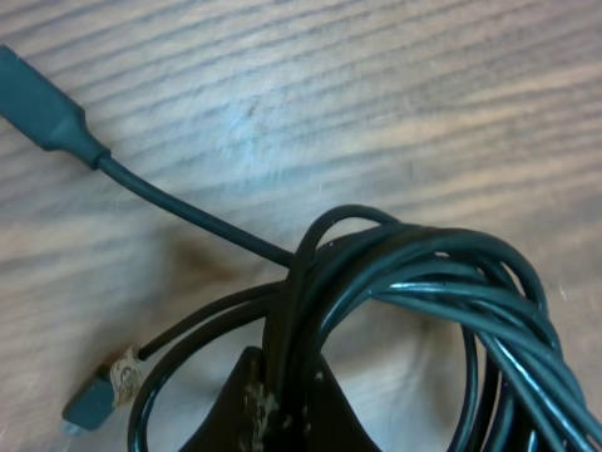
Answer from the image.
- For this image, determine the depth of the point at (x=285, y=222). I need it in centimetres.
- about 15.1 cm
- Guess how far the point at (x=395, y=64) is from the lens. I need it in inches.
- about 6.3 in
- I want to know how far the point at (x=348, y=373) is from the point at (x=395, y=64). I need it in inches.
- about 4.8 in
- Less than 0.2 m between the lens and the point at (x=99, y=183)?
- yes
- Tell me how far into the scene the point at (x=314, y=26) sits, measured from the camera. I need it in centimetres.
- about 15.4 cm
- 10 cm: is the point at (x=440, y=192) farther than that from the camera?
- yes
